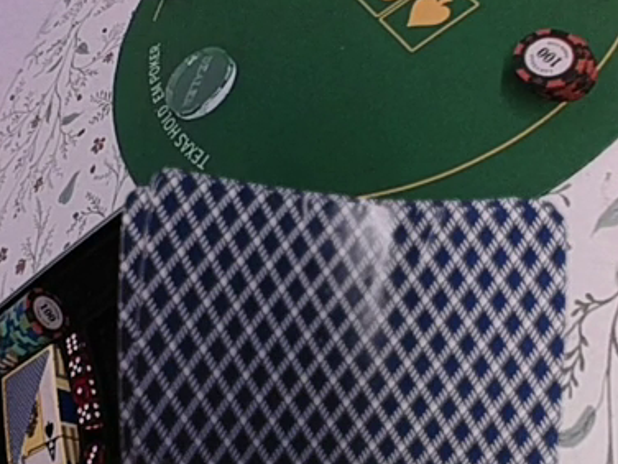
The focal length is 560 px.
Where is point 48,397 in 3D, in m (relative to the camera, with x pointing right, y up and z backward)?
(-0.175, -0.109, -0.337)

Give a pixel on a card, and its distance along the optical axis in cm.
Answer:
[341, 410], 6.6 cm

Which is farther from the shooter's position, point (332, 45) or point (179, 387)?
point (332, 45)

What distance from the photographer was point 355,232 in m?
0.069

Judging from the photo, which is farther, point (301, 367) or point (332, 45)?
point (332, 45)

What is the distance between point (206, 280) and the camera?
0.069 m

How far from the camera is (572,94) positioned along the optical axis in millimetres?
269

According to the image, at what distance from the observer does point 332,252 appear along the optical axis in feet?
0.225

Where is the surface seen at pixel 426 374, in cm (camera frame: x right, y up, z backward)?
(1.4, -1.7, -6.6)

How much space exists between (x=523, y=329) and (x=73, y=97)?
532mm

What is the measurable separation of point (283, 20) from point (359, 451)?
15.17 inches

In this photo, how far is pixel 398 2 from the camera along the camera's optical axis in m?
0.358

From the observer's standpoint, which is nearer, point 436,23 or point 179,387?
point 179,387

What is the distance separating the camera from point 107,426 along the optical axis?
12.61 inches

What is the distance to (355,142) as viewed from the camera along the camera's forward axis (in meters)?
0.330

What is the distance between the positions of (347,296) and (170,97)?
0.392 metres

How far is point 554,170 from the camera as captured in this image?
0.268 m

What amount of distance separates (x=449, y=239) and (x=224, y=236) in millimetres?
28
